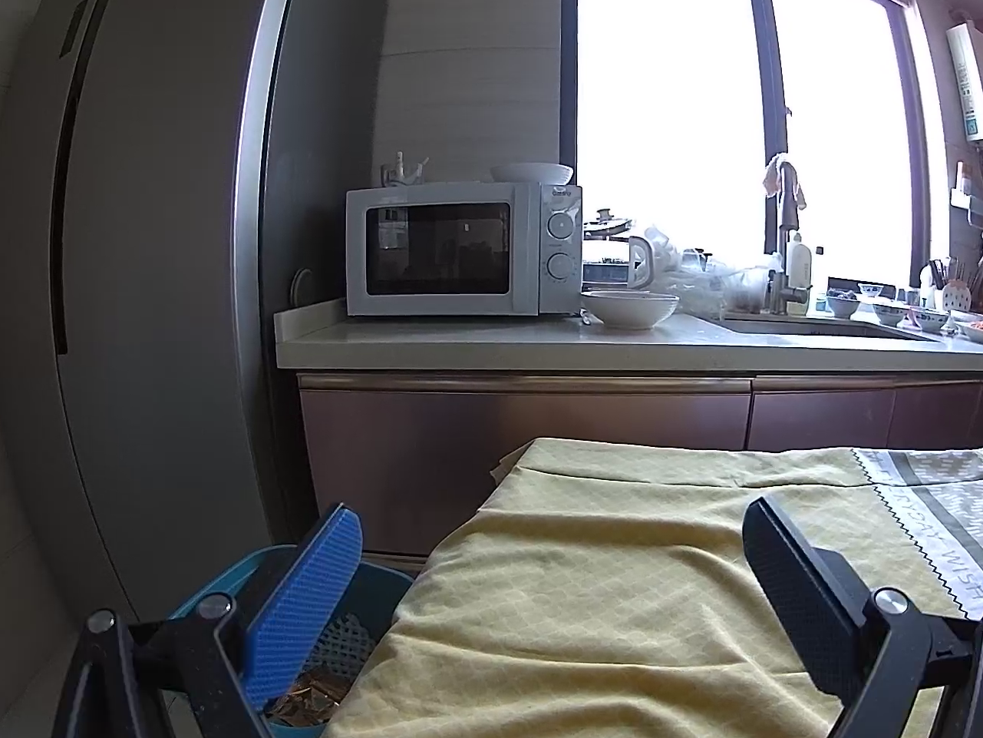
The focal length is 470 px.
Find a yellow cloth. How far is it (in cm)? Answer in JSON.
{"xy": [585, 686], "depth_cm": 19.7}
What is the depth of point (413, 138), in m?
1.109
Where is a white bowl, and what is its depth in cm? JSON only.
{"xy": [620, 309], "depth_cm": 82.4}
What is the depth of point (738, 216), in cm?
132.7
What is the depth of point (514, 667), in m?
0.207
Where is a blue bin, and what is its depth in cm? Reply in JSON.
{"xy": [373, 597], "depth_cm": 36.2}
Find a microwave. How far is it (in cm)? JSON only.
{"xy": [432, 246], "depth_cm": 83.5}
